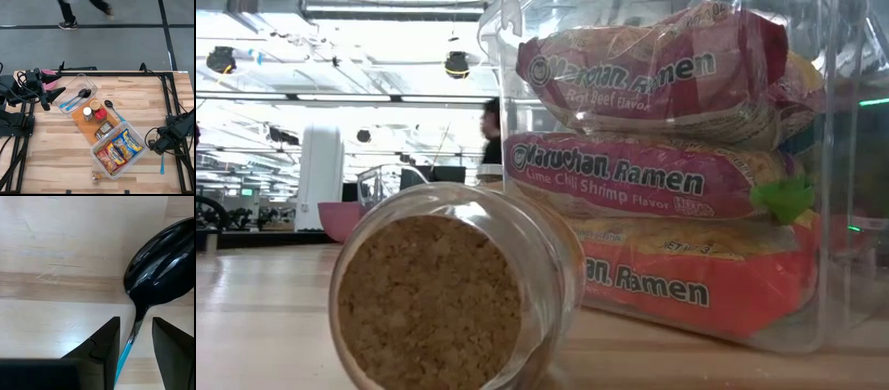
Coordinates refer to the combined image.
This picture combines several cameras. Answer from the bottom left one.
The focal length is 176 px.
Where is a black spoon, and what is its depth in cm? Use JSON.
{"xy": [174, 258], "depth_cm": 8.5}
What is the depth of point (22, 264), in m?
0.103
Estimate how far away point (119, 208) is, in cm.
9.2
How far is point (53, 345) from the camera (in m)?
0.137
